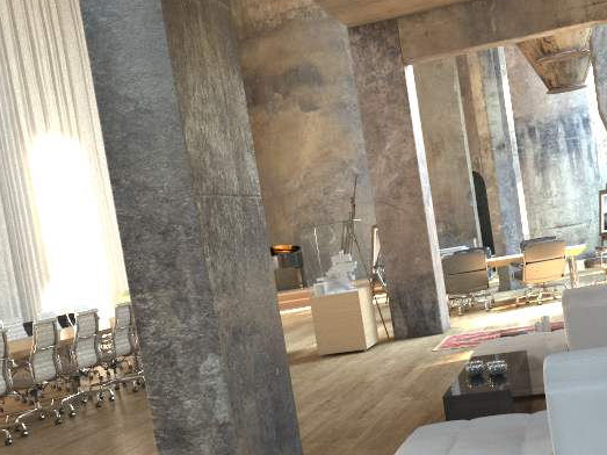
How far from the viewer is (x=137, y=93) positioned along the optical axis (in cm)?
520

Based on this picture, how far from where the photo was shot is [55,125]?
21642mm

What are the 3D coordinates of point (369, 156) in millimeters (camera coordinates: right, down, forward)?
(810, -861, 12726)

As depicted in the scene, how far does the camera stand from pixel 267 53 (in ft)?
89.1

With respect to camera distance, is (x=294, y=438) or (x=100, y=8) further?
(x=294, y=438)

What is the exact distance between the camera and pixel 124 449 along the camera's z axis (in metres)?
7.60

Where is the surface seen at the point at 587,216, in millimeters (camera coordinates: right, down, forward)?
(6916, -241, 25160)

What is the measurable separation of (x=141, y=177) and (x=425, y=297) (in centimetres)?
780

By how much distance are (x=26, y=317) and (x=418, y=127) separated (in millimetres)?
9513

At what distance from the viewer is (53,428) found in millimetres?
9404

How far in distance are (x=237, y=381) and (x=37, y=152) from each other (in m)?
16.4

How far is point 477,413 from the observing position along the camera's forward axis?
5.45 metres

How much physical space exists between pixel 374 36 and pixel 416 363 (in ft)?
14.8

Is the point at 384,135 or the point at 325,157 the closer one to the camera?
the point at 384,135

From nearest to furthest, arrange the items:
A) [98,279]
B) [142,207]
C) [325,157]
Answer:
[142,207] → [98,279] → [325,157]

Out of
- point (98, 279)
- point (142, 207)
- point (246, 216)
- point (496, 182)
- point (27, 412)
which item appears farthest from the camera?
point (98, 279)

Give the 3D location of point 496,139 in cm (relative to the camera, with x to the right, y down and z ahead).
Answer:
(339, -152, 1836)

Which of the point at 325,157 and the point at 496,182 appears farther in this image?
the point at 325,157

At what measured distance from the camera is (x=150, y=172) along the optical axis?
5.19 metres

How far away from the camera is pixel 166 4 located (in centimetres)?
521

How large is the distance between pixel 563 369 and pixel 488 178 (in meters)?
14.9

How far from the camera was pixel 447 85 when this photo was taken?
19396 mm

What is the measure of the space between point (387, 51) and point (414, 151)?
124 cm
